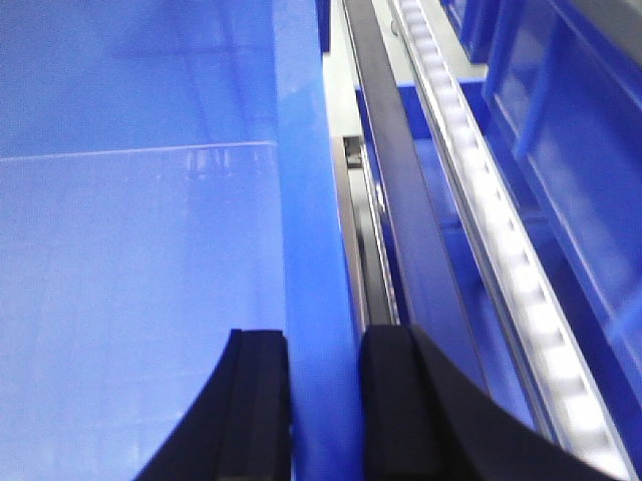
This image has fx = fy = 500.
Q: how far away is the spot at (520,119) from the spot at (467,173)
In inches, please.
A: Estimated: 2.7 in.
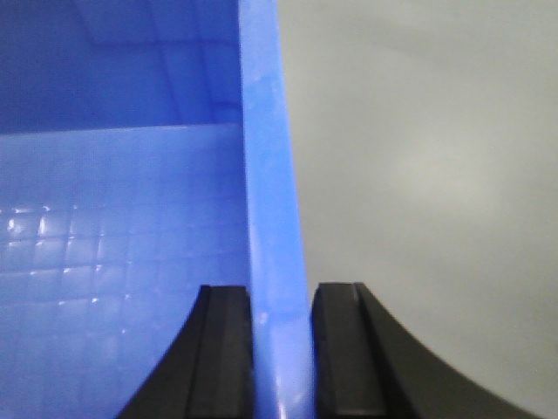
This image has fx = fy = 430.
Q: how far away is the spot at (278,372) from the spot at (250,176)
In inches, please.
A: Estimated: 2.3 in.
